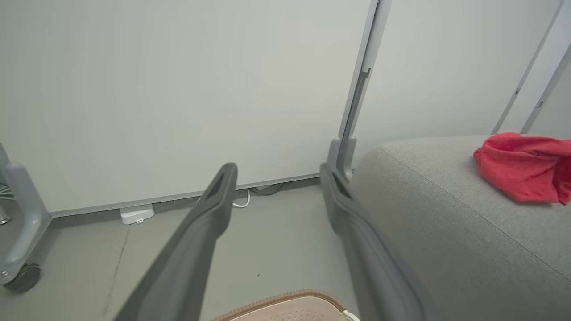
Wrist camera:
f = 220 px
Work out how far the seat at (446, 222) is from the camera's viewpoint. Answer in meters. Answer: Approximately 0.390 m.
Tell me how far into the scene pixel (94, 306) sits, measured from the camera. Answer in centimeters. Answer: Approximately 45.7 cm.
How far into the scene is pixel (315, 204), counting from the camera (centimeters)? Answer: Approximately 84.4 cm.
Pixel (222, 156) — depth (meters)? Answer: Approximately 0.693 m.
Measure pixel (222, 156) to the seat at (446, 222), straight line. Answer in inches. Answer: Approximately 23.2 in.
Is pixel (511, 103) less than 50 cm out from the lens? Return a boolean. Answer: False
